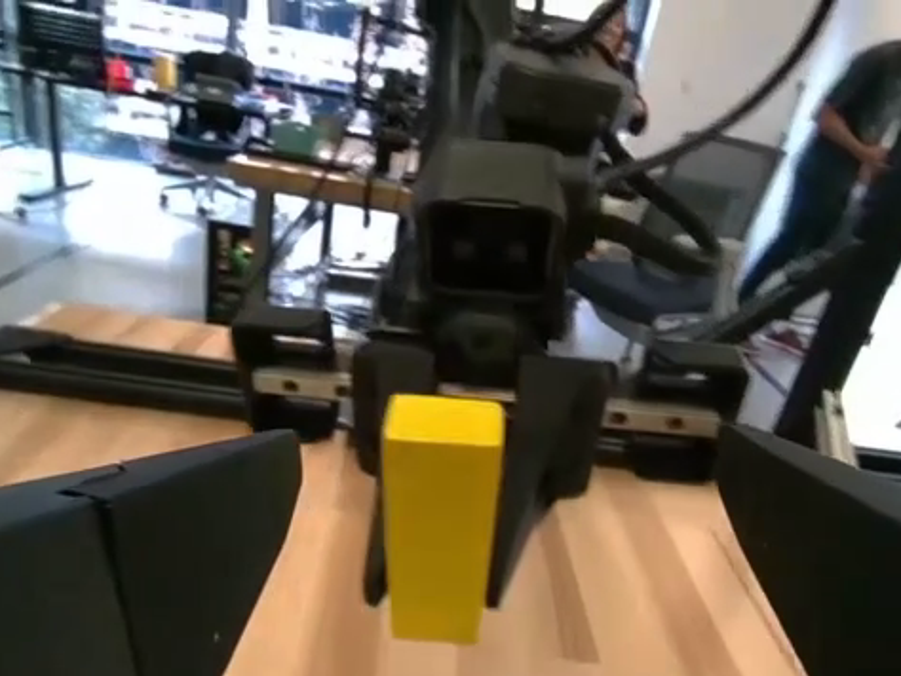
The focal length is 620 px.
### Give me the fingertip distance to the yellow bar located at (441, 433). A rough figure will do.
2 centimeters.

